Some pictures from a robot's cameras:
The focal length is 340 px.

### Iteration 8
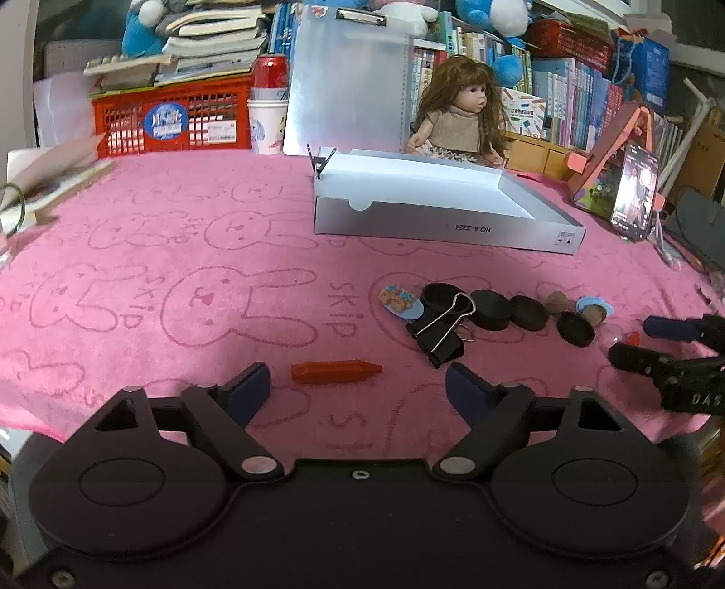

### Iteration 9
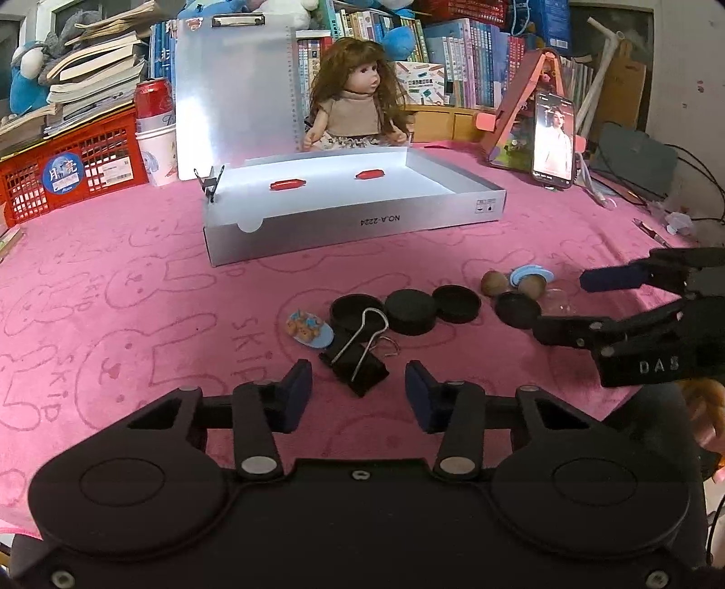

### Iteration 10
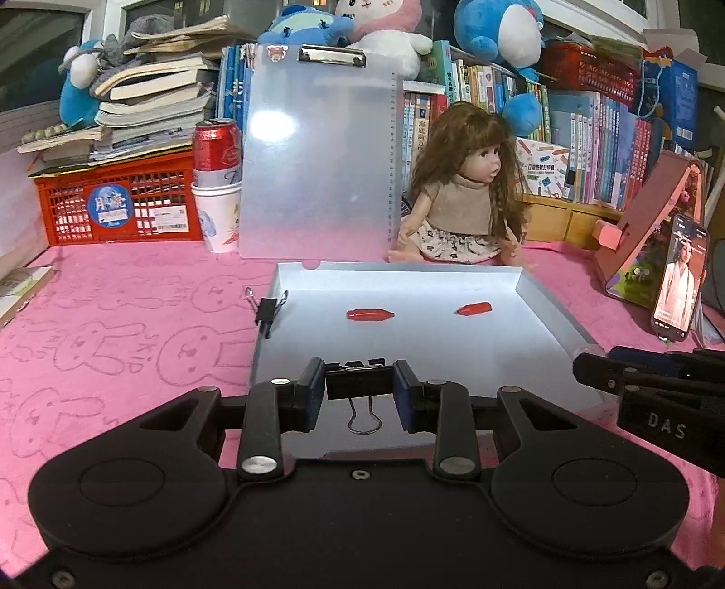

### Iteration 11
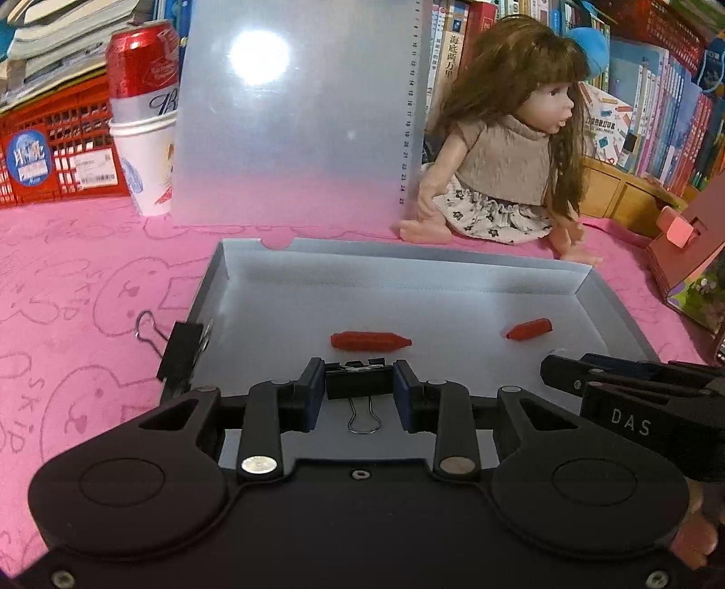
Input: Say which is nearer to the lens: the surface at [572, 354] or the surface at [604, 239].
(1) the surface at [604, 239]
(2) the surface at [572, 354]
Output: (2)
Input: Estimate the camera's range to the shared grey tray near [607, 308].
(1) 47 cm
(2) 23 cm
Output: (2)
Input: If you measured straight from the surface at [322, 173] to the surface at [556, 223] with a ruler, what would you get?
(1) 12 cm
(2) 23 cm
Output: (2)
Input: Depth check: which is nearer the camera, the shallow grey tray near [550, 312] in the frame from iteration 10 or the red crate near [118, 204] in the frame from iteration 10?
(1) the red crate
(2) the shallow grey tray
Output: (2)
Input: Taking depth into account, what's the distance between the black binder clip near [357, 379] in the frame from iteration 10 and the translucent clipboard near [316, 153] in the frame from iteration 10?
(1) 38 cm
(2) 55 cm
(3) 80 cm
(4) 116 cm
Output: (1)
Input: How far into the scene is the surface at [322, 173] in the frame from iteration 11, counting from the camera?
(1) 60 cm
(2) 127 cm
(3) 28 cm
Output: (3)
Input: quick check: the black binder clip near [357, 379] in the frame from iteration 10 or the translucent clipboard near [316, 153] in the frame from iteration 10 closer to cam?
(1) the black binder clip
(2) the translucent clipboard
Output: (1)
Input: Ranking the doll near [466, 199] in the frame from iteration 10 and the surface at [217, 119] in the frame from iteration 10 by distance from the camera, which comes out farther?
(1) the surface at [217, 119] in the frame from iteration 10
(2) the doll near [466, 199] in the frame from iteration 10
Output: (2)
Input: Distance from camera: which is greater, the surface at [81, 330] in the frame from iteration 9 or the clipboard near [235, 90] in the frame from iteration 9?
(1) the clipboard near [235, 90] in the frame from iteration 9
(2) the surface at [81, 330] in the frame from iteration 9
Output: (1)
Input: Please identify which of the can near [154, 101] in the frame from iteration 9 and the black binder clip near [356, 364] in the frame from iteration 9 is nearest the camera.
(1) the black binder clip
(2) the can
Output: (1)
